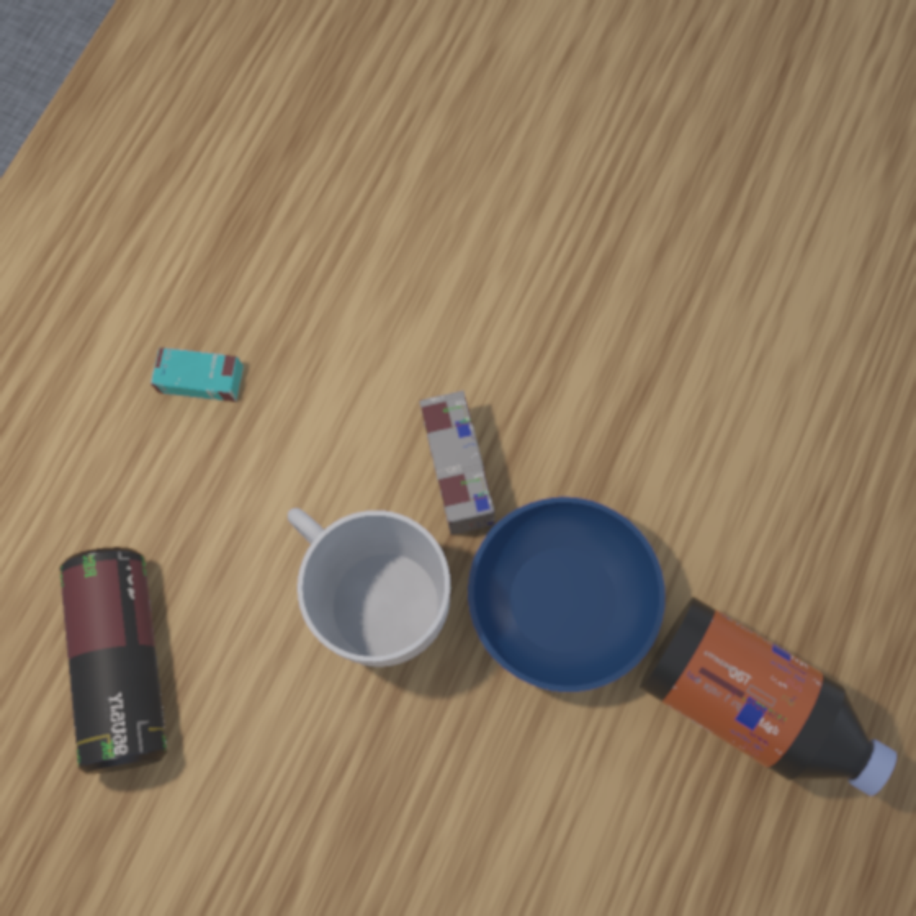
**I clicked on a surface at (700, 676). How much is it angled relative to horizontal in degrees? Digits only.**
23

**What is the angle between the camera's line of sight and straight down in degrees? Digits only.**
17

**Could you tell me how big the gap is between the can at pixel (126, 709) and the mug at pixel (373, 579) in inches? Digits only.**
3.9

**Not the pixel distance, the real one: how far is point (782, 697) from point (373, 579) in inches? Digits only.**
10.5

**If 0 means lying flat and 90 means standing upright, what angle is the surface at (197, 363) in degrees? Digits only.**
0

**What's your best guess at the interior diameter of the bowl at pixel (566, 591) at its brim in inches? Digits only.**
4.6

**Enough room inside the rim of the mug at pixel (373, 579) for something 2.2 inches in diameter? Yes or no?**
Yes

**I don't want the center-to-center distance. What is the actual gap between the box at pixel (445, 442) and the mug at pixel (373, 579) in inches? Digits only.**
0.8

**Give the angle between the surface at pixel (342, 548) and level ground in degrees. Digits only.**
84

